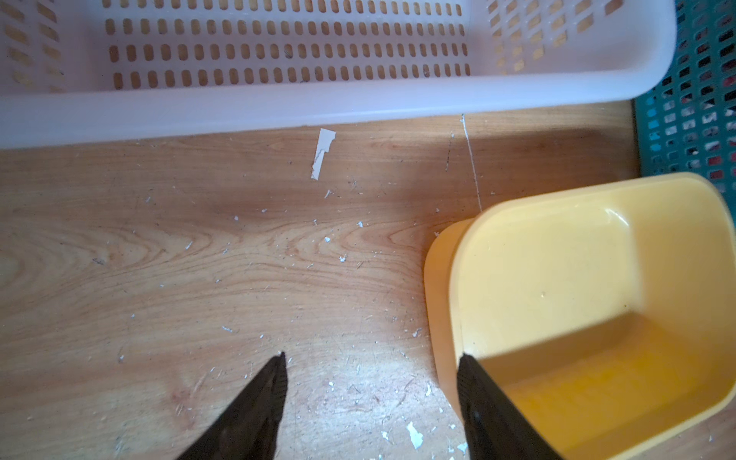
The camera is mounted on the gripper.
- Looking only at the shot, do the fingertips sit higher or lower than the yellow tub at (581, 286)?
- lower
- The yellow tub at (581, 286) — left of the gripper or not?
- no
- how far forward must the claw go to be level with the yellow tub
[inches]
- 4.9 in
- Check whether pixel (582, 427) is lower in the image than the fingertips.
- yes
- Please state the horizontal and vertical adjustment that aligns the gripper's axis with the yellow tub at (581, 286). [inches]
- right 7.6 in, then down 2.7 in
